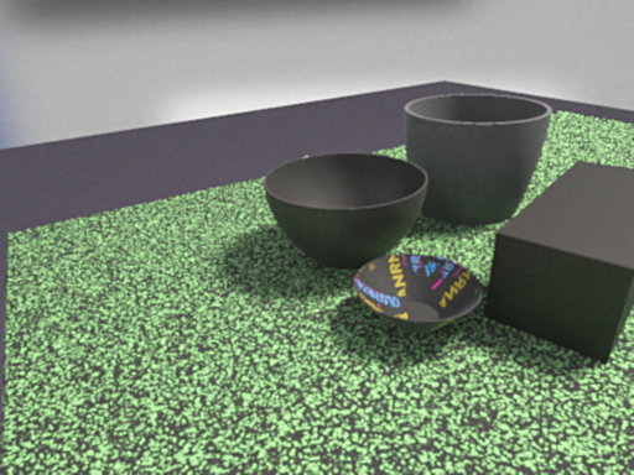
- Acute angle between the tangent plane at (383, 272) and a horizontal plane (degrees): 49
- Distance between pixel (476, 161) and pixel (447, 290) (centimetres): 16
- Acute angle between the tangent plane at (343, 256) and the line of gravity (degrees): 35
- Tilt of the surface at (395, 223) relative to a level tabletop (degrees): 75
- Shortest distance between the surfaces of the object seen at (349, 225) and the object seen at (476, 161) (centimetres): 3
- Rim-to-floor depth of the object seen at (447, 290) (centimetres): 3
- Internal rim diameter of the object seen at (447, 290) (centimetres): 9
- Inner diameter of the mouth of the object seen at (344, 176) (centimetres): 15
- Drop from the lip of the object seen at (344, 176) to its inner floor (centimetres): 8
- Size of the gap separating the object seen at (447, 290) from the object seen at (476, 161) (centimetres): 13
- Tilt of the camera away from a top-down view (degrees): 63
